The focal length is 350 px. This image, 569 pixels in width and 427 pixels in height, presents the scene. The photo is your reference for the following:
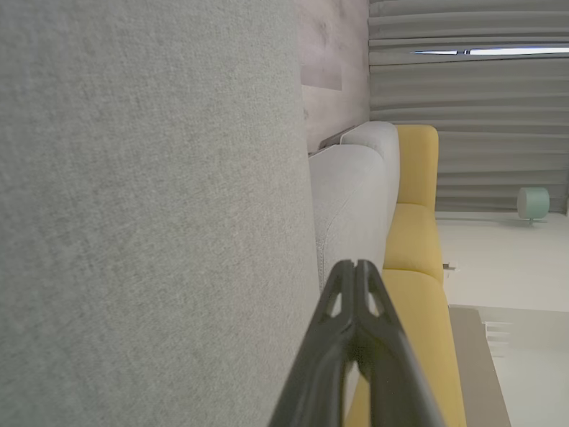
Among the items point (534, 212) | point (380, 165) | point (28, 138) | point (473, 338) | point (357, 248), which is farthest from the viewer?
point (534, 212)

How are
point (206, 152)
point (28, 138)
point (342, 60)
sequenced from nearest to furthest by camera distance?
point (28, 138) < point (206, 152) < point (342, 60)

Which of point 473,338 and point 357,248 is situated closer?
point 357,248

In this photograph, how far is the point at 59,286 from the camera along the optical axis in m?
0.127

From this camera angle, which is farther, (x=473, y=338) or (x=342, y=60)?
(x=342, y=60)

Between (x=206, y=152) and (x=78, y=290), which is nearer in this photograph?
(x=78, y=290)

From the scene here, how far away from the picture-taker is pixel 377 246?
3.699ft

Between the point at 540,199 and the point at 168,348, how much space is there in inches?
129.97

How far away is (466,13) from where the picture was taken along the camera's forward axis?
9.638ft

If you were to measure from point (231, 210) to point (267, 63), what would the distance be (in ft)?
0.421

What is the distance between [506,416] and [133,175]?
1.507 m

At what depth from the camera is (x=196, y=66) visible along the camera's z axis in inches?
7.75

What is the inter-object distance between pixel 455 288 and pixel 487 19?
245.0 centimetres

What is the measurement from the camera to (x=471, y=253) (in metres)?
2.453

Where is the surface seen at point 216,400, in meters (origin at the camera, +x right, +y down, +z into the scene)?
(-0.040, 0.109, 0.205)

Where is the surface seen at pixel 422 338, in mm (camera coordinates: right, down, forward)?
(485, 444, 1151)

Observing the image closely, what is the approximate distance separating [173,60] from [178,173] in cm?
5.3

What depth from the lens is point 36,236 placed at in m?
0.122

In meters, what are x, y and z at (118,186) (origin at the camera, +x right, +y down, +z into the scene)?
(-0.063, -0.010, 0.150)

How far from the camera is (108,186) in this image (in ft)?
0.479

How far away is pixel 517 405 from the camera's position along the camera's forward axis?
1.404m

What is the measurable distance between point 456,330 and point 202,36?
1814 mm

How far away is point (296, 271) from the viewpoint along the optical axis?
33.4cm
